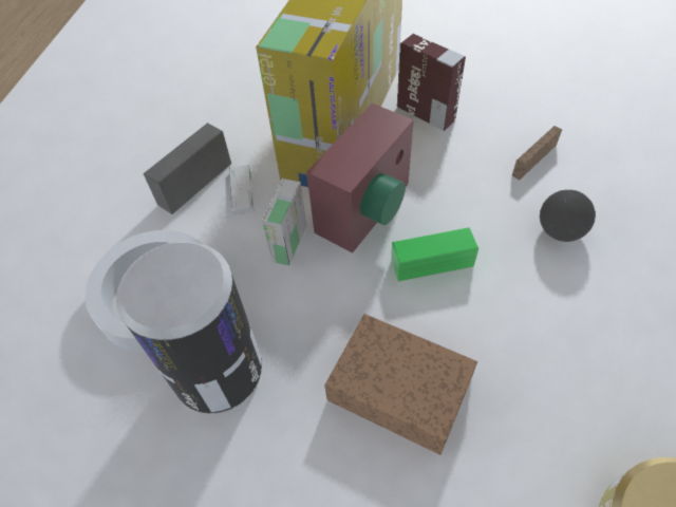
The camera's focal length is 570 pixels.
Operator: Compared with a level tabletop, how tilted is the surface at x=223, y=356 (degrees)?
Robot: 90
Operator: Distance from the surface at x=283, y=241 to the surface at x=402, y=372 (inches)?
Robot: 5.5
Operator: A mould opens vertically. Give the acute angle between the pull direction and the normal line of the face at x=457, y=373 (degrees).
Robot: 0
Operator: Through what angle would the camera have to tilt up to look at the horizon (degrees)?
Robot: 54
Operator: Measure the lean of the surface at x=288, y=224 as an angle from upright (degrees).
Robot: 0
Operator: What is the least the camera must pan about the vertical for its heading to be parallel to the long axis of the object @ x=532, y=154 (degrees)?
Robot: 48
